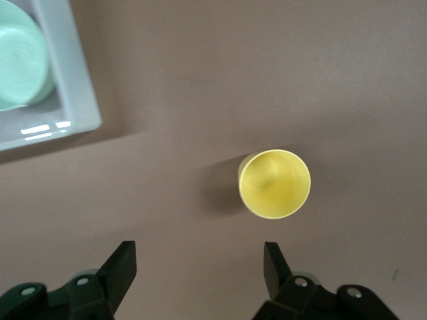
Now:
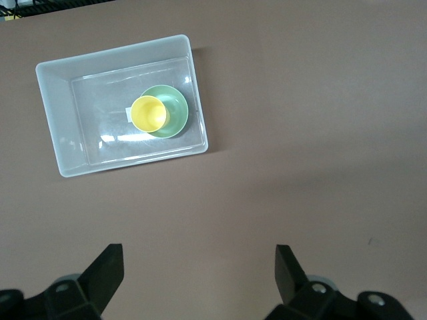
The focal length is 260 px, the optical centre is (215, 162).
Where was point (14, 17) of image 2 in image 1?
out of view
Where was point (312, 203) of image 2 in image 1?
[300, 219]
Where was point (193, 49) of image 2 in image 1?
out of view
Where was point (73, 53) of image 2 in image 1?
out of view
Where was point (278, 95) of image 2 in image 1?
[233, 27]
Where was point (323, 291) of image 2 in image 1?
on the gripper
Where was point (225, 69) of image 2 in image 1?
out of view
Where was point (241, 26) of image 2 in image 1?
out of view
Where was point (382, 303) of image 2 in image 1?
on the gripper
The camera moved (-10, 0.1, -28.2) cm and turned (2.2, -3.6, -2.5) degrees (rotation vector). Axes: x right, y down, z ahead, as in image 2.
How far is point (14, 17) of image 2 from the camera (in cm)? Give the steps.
Same point in image 1: out of view, so can't triangulate
Depth ≈ 62.6 cm
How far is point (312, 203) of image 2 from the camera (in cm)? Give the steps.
Same point in image 1: (300, 219)
Lens distortion: small
Without the rotation = (300, 219) rotated by (-2.2, 3.6, 2.5) degrees = (317, 235)
Shift in y = 235 - 203 = 32 px
Pixels from centre = 235 - 162 = 73 px
Depth = (focal length × move down - pixels from centre × move ahead) / shift = (260 × 0.1 - 73 × (-28.2)) / 32 = (26 - (-2058.6)) / 32 = 2084.6 / 32 = 65.1 cm
